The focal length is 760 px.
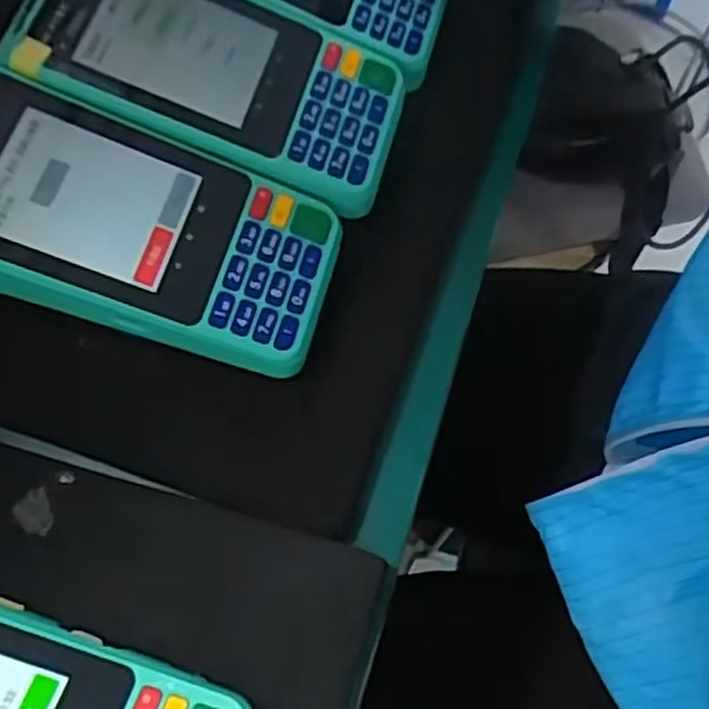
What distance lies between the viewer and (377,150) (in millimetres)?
317

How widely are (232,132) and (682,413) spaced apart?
19.7cm

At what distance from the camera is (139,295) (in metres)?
0.279

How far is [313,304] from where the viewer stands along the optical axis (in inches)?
11.64

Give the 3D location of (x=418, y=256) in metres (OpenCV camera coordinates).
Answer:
(0.028, -0.043, 0.333)

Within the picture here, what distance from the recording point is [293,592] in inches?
10.64

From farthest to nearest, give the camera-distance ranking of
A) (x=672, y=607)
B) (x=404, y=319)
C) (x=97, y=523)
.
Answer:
(x=404, y=319)
(x=97, y=523)
(x=672, y=607)

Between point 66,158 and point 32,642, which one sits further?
point 66,158

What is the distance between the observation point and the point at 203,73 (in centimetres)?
30.8

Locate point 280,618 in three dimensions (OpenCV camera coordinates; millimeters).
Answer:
(-26, 93, 267)

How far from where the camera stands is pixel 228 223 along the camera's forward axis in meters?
0.299

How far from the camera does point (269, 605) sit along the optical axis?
0.269 meters

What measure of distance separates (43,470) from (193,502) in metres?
0.058

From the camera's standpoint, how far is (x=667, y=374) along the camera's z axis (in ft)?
0.815

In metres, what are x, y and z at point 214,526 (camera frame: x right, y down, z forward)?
(-0.050, 0.062, 0.278)

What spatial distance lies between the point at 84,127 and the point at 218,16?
77mm

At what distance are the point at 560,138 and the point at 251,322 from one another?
455 millimetres

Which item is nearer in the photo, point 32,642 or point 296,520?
point 32,642

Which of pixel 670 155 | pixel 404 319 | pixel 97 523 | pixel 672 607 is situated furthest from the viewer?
pixel 670 155

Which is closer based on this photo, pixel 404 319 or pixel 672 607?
pixel 672 607

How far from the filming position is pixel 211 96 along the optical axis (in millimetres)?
305

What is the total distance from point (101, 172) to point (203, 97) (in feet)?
0.163

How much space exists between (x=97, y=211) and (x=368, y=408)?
0.416 feet
